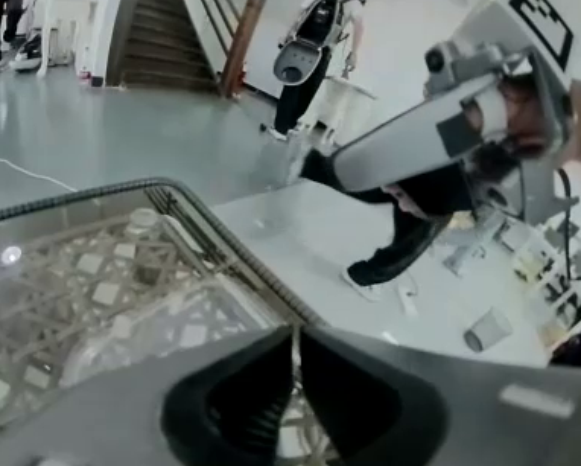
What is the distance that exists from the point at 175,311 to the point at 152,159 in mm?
1007

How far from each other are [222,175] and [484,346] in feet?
7.23

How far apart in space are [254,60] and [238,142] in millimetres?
2921

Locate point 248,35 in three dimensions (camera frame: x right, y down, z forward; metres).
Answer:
(-0.471, -2.217, 2.050)

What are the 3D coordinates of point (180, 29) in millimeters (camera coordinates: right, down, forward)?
(-1387, -2527, 2088)

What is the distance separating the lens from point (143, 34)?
1672 millimetres

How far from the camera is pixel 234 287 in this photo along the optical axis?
9.14 inches

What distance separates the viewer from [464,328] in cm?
146.1

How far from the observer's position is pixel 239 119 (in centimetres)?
195.5

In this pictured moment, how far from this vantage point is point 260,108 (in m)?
2.69

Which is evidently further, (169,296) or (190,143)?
(190,143)

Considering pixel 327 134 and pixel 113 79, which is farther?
pixel 327 134

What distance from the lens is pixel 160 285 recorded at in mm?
209

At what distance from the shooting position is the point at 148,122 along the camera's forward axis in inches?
47.15

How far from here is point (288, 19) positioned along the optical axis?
269.0 cm

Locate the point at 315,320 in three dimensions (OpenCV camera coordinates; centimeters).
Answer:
(2.7, 9.5, 24.3)

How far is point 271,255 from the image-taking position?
118.6cm

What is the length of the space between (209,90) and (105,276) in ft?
9.49

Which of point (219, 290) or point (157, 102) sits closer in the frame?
point (219, 290)

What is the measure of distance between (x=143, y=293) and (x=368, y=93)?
2920 millimetres

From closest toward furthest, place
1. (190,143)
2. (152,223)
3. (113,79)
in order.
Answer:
(152,223), (190,143), (113,79)

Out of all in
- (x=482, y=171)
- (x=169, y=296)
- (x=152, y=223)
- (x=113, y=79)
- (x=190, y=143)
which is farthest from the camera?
(x=113, y=79)

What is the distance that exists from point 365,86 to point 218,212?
2.83 m
